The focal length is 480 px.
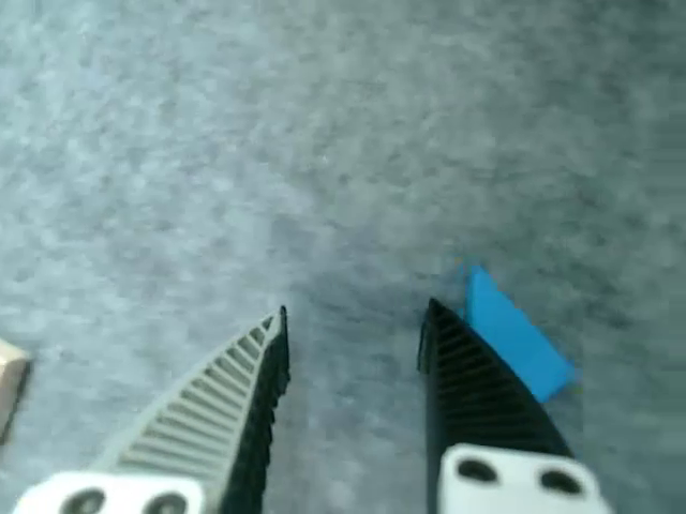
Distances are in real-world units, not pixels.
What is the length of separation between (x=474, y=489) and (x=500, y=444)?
0.01 metres

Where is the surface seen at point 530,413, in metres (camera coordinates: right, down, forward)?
(0.035, 0.029, 0.090)

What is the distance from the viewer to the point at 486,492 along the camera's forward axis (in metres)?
0.07

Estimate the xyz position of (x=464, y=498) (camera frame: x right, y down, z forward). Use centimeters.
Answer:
(1.8, 3.5, 7.0)

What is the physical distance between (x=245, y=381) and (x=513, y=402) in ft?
0.17

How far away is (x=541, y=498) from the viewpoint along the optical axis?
71mm

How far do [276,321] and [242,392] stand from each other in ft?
0.08

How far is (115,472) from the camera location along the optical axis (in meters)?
0.08

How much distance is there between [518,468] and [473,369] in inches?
1.16

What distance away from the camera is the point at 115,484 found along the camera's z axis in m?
0.07

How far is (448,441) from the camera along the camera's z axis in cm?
8.6

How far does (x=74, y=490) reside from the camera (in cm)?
7.2

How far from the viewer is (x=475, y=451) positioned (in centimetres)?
7.7

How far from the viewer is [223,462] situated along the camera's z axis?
0.265 feet

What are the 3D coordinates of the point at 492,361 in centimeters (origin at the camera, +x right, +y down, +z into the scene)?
(3.2, 2.2, 10.4)

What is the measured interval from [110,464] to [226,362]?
0.098 feet

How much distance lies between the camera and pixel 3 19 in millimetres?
164
